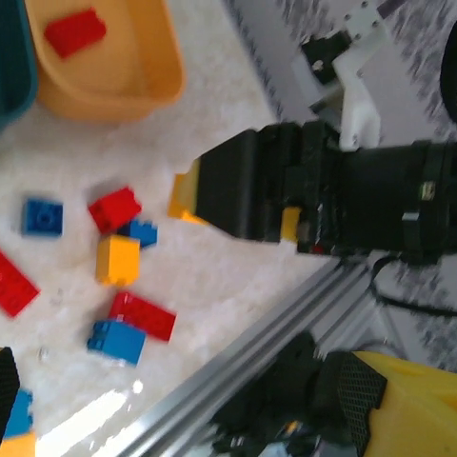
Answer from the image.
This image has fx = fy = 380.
From the viewpoint of this photo, the blue lego near (115,338) is 33.6 centimetres away.
In this image, the blue lego near (115,338) sits on the gripper's left.
